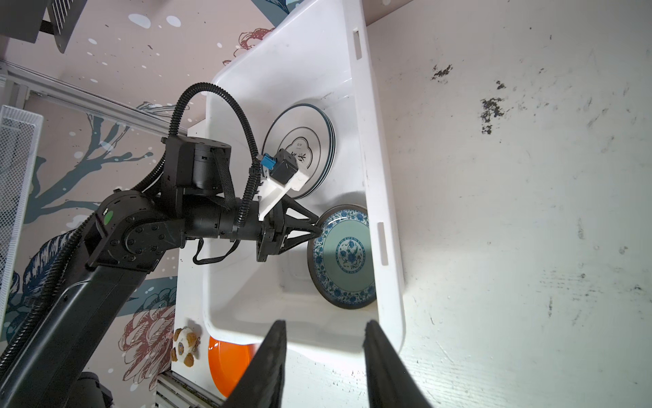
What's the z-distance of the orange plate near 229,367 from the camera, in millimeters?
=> That's 524 mm.
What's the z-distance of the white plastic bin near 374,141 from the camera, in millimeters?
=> That's 233 mm.
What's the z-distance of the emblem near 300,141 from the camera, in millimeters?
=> That's 460 mm.
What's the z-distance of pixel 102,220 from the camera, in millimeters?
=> That's 248 mm.
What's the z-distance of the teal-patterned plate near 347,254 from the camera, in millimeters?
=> That's 375 mm.
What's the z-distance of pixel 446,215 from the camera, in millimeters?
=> That's 319 mm.
